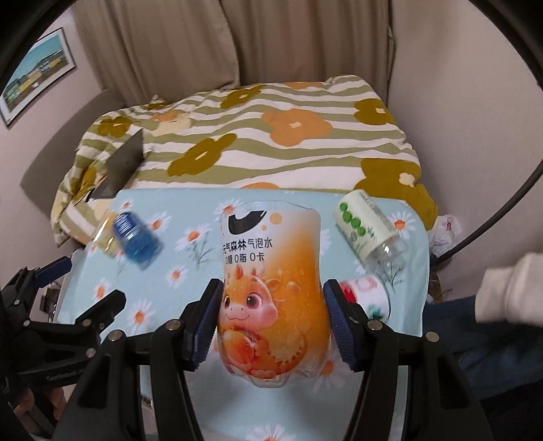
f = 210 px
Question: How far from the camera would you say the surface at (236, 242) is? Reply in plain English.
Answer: I'd say 9.4 centimetres.

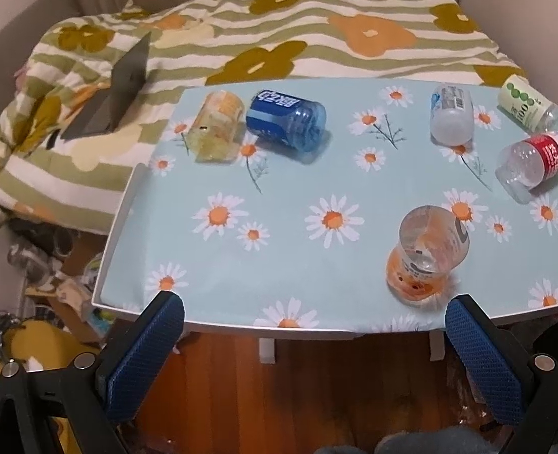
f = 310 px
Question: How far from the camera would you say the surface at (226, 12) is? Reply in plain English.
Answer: I'd say 105.6 centimetres.

